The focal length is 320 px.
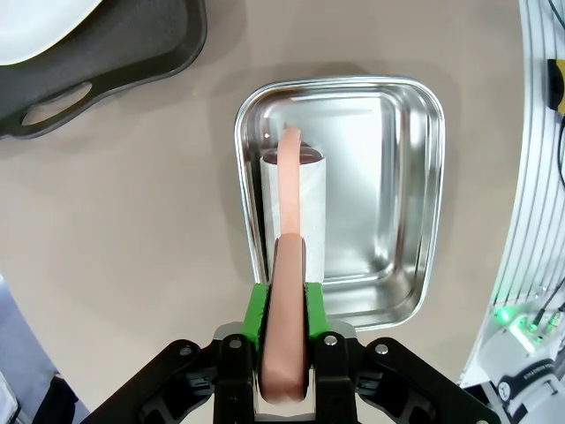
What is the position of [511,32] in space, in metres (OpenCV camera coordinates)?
(0.197, -0.159, 0.190)

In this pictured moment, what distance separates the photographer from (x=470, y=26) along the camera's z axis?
0.634 ft

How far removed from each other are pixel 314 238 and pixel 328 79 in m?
0.103

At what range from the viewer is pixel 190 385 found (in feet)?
0.310

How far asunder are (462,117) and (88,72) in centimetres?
30.5

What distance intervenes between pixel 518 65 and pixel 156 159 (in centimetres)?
32.2

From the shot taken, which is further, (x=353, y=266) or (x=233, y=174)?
(x=353, y=266)

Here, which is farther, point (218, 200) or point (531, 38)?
point (531, 38)

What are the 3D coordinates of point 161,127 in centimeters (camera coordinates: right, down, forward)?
(-9.4, -7.0, 23.3)

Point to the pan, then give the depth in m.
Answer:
[414, 266], 0.236 m

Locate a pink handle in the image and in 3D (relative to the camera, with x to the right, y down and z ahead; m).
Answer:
(288, 257), at (0.003, 0.020, 0.156)

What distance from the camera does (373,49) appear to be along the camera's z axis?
20.7 cm

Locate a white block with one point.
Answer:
[315, 221]

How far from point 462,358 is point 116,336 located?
431 millimetres

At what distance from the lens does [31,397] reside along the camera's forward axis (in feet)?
6.214

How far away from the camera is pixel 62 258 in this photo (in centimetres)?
28.4

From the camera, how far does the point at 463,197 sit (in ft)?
0.832

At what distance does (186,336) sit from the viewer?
32.1 cm

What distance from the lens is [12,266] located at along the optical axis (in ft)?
0.957

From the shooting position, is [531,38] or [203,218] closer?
[203,218]
